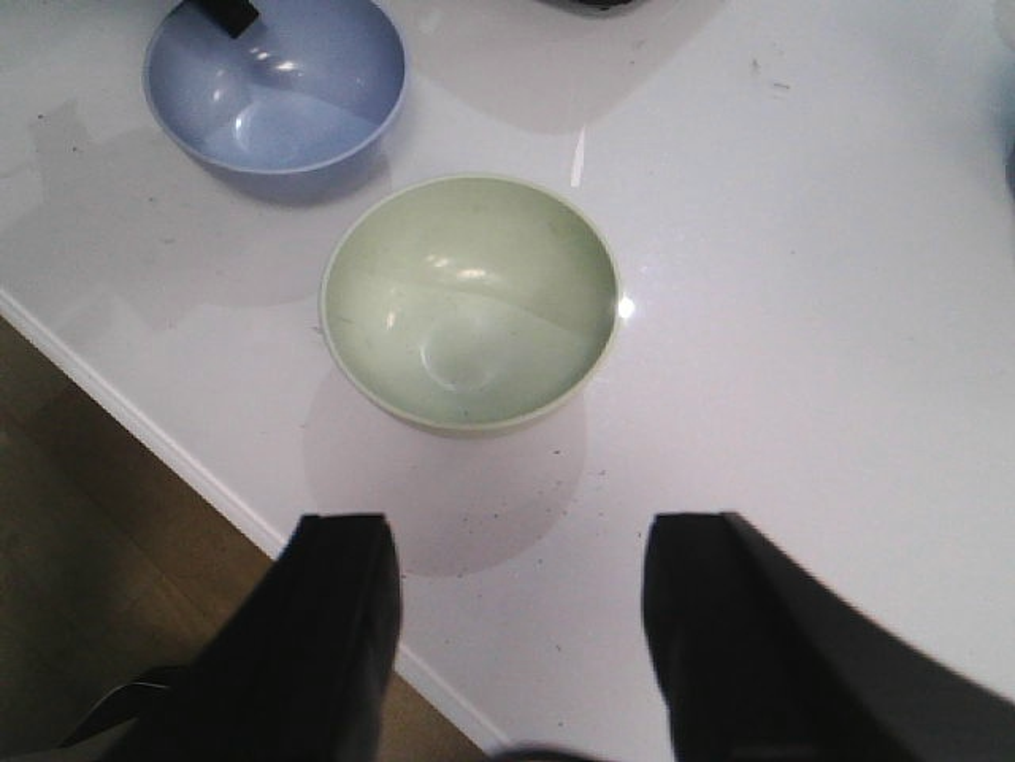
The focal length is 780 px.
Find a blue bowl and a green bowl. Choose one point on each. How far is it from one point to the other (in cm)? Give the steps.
Blue bowl: at (283, 99), depth ≈ 47.6 cm
Green bowl: at (470, 294), depth ≈ 39.1 cm
Gap in the image plane ≈ 17.1 cm
Depth gap = 47.6 − 39.1 = 8.5 cm
Distance = √(gap in the image plane² + depth gap²) = √(17.1² + 8.5²) = 19.1 cm
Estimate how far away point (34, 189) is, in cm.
44.2
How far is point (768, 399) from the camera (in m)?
0.387
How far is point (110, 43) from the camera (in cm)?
49.7
